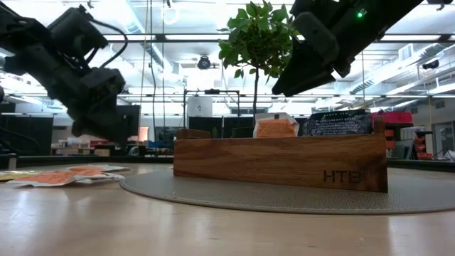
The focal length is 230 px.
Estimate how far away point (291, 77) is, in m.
0.307
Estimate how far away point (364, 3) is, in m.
0.266
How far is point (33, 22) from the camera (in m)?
0.359
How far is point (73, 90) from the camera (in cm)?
37.6
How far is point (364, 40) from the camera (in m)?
0.279
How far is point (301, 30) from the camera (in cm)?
24.2
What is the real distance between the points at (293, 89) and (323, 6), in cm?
12.2
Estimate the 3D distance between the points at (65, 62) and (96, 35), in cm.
6.8
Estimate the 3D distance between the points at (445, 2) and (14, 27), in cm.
57.9
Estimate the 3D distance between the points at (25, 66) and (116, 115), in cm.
15.4
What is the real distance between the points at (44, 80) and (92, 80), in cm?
10.8
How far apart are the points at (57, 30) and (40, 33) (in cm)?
3.6
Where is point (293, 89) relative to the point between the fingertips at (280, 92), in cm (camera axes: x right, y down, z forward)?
2.4, -0.6, 1.3
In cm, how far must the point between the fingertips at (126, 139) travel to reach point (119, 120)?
4.1
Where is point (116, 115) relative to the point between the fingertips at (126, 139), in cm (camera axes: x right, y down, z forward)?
-0.7, -4.1, -2.6
